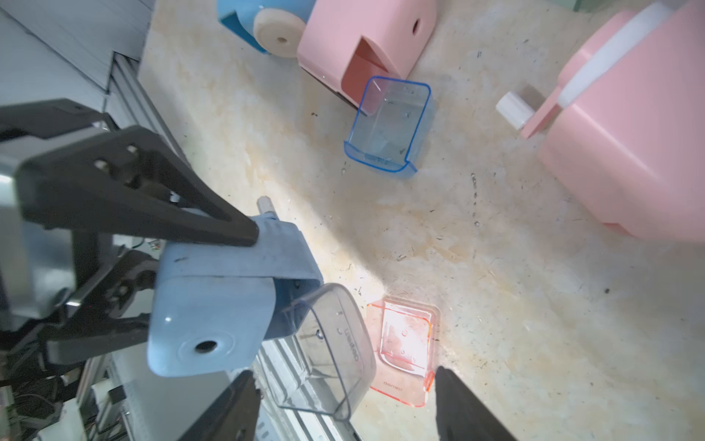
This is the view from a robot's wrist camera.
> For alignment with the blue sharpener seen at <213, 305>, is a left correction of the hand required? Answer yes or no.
Yes
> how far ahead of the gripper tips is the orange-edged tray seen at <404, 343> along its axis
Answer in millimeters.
84
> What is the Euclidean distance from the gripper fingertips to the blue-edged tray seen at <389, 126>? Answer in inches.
6.8
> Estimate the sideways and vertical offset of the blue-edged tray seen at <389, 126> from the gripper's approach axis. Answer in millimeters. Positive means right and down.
[32, -71]
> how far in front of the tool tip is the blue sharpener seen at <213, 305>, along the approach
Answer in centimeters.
1.4
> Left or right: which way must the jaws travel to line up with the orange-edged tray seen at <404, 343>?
right
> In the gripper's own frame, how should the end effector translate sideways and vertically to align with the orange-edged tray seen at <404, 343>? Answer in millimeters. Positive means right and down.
[46, 80]
